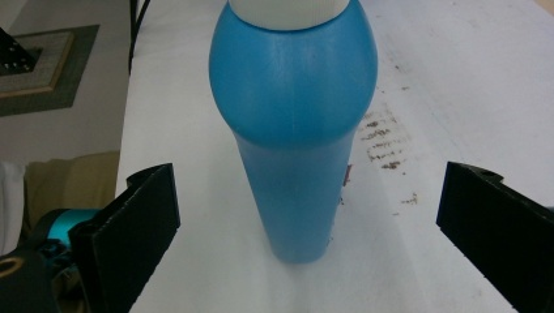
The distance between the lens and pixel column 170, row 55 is 0.34 meters.
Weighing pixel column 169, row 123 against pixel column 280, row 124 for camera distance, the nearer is pixel column 280, row 124.
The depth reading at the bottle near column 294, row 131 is 0.07 meters.
